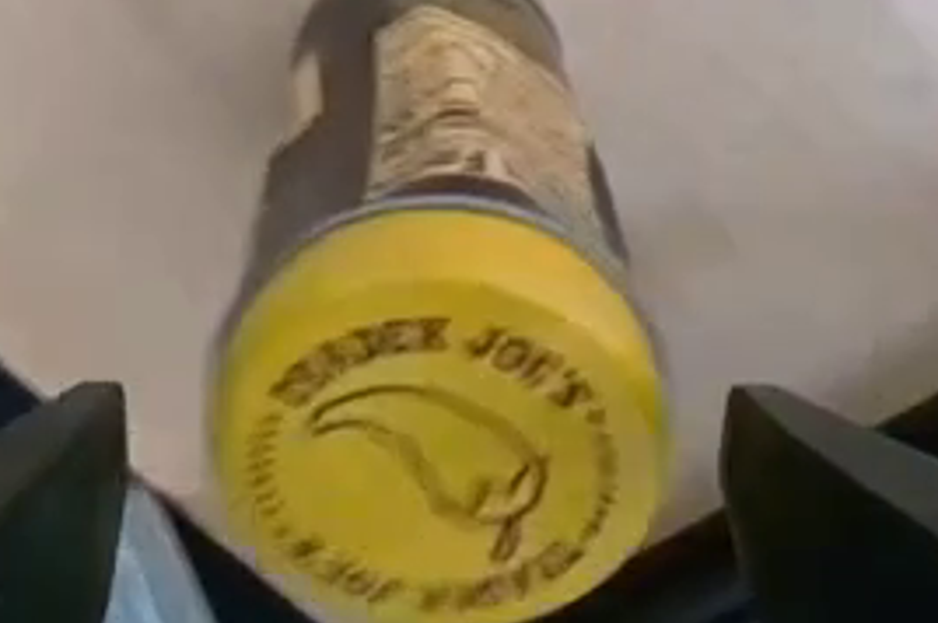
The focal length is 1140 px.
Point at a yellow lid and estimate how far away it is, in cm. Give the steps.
Pixel: (439, 428)
Edges: (215, 418), (663, 418)
Size in the image = 663 − 215 = 448 px
Physical size ≈ 4.6 cm
Distance from the camera = focal length × physical size / size in the image = 1140 × 4.6 / 448 = 11.7 cm
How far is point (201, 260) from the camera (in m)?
0.234
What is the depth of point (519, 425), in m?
0.114
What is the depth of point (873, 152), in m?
0.211
